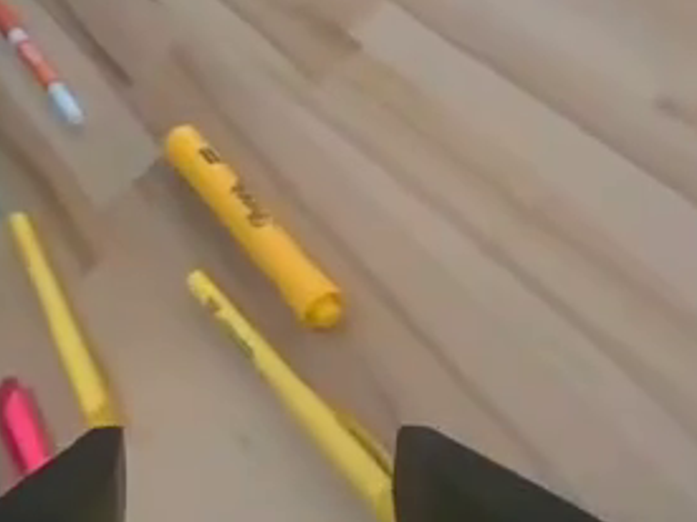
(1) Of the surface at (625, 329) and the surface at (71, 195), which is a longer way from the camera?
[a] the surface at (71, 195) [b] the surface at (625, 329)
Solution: [a]
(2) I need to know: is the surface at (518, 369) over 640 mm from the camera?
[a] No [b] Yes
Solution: [a]
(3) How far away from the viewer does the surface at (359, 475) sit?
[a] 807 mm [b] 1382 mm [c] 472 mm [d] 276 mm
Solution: [d]
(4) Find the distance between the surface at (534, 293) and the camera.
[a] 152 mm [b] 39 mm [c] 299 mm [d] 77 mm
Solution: [c]
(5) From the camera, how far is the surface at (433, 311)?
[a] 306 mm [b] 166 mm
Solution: [a]
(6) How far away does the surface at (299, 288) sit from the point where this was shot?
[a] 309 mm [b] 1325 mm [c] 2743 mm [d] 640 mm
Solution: [a]
